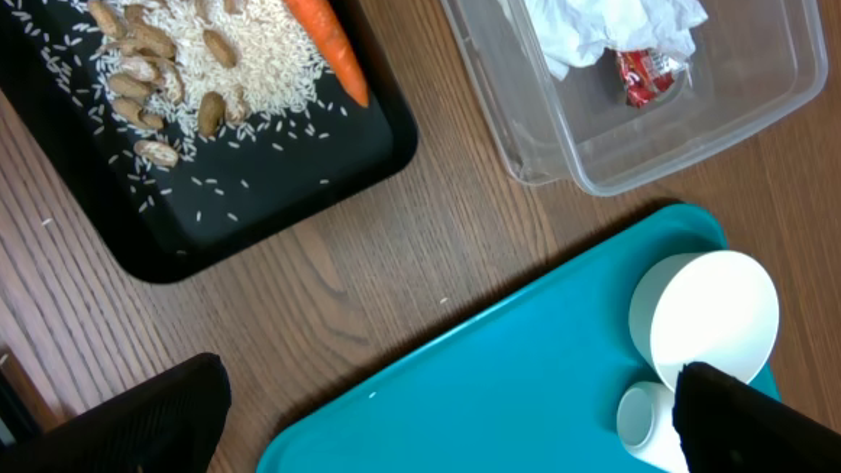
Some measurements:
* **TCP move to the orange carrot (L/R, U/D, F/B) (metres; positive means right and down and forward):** -0.08, -0.06, 0.24
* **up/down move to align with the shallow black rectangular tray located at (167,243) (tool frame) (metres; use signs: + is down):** 0.08
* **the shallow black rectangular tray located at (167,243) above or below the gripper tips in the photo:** above
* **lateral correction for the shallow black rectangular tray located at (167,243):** left
